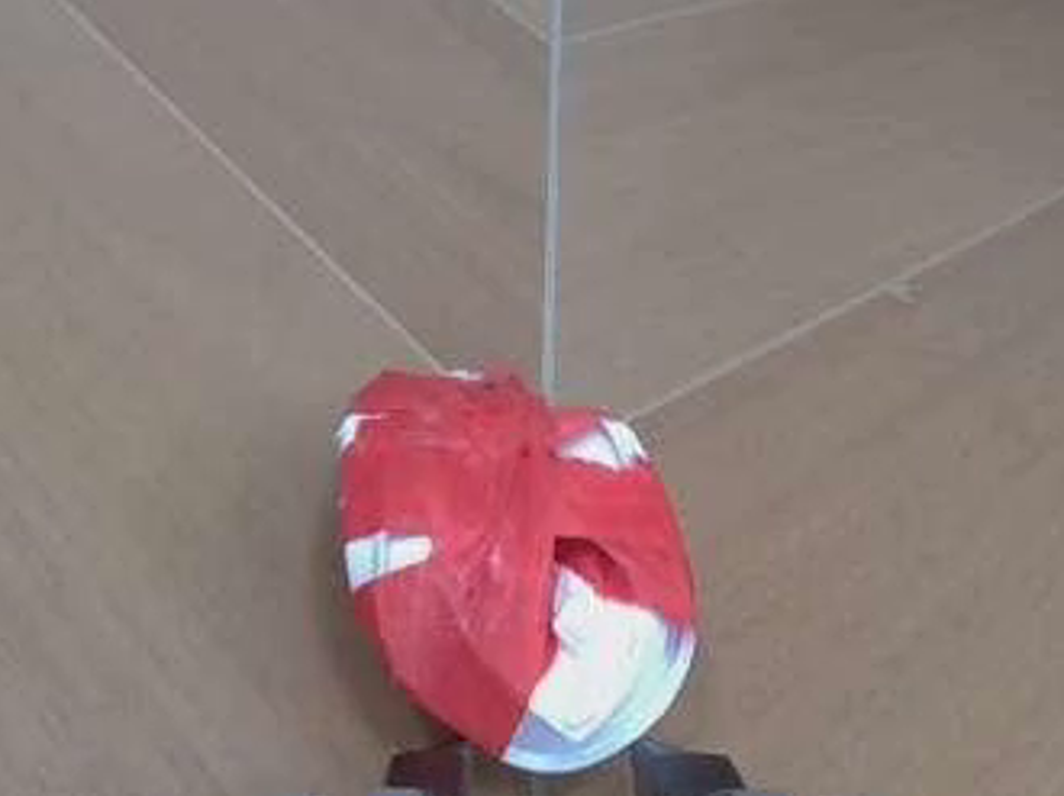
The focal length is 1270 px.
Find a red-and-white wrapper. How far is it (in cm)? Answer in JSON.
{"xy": [504, 517], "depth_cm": 21.5}
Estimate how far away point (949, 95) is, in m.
0.45
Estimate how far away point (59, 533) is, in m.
0.23
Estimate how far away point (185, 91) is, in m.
0.33
